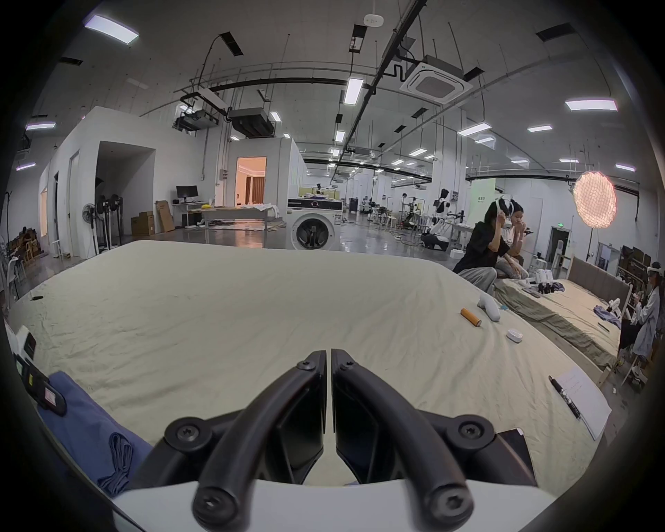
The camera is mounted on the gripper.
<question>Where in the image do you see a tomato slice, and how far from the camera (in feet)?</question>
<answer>This photo doesn't show any tomato slice.</answer>
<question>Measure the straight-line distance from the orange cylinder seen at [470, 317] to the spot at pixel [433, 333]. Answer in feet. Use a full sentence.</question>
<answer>The Euclidean distance from the orange cylinder seen at [470, 317] to the spot at pixel [433, 333] measures 0.5ft.</answer>
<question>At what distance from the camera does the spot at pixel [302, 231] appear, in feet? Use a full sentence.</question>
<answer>Relative to the camera, the spot at pixel [302, 231] sits at a depth of 7.0ft.</answer>
